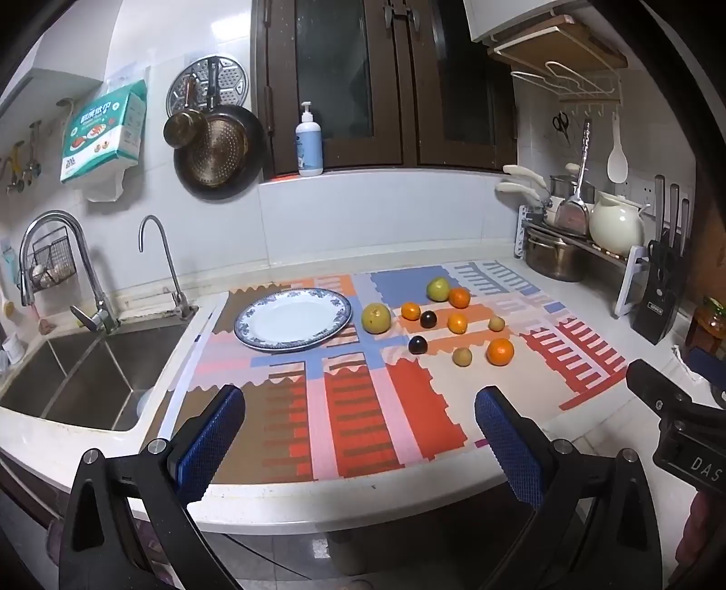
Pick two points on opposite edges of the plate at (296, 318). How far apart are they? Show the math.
Real size ≈ 21.4 cm
Opposite edges: (234, 330), (351, 310)
Apparent size = √((351 - 234)² + (330 - 310)²) = 119 px
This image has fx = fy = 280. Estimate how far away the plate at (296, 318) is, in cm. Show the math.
Distance from the camera = focal length · real size / apparent size = 280 · 21.4 / 119 = 50.4 cm
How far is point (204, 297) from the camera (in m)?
0.63
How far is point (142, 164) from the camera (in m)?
0.46
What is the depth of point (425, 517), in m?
0.22
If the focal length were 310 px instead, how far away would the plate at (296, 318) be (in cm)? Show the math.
Distance from the camera = focal length · real size / apparent size = 310 · 21.4 / 119 = 55.7 cm
